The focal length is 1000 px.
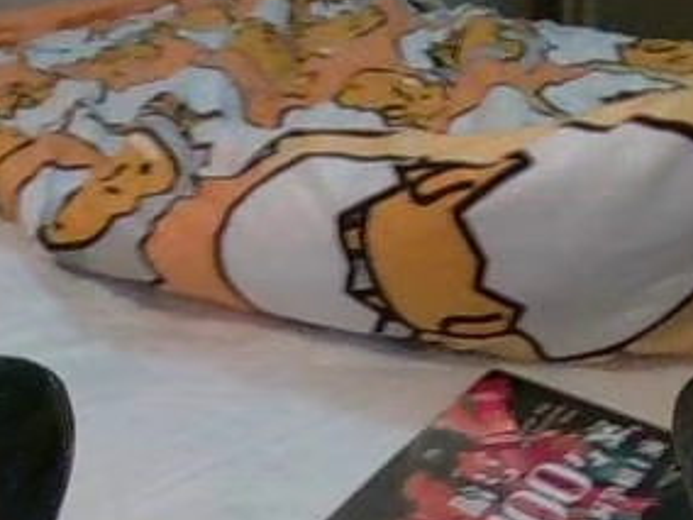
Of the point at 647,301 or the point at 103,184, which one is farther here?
the point at 103,184

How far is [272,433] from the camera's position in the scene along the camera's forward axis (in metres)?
0.469

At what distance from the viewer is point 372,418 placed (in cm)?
47.3

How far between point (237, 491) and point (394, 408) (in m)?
0.091

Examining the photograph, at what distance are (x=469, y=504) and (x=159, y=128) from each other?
38.5cm

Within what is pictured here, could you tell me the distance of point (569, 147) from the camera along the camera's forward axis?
456 millimetres

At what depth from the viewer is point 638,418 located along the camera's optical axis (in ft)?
1.418

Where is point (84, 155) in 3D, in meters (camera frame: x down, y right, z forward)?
(-0.075, -0.190, 0.717)

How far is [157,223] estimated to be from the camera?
1.880 ft

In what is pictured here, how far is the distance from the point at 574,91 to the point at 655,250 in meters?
0.412

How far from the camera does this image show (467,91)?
2.818ft

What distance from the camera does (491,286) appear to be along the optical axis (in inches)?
18.74

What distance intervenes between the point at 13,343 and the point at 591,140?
1.108ft

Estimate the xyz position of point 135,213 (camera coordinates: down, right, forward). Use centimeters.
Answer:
(-2.7, -12.6, 59.2)

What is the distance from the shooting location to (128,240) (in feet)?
1.913

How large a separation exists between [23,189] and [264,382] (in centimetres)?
28.0

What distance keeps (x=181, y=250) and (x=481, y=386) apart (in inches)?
7.52

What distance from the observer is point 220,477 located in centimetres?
44.2

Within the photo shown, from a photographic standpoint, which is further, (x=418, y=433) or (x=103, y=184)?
(x=103, y=184)

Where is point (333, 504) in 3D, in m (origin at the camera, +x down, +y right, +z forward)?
(0.103, -0.006, 0.418)
